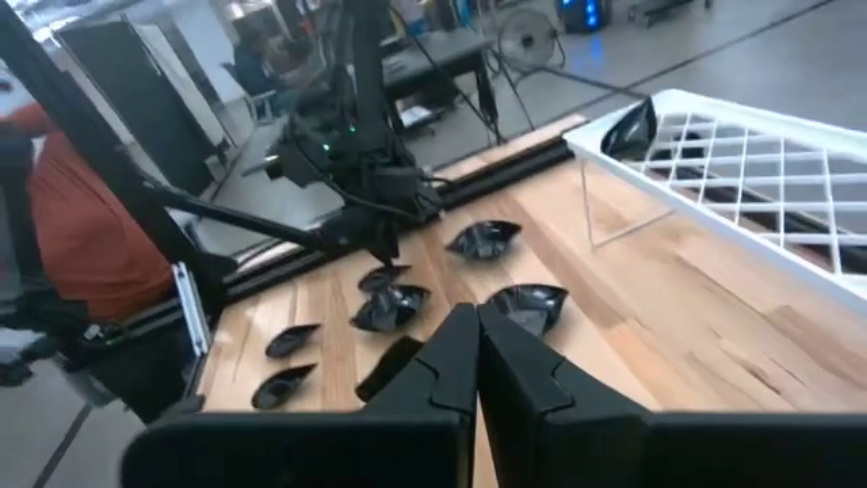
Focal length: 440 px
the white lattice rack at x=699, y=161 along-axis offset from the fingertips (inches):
11.2
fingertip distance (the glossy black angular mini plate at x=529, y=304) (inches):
15.9
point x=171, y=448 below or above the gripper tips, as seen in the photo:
below
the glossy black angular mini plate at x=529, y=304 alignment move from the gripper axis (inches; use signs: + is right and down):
3.8, 7.2
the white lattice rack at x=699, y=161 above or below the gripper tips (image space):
above
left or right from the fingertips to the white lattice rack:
right
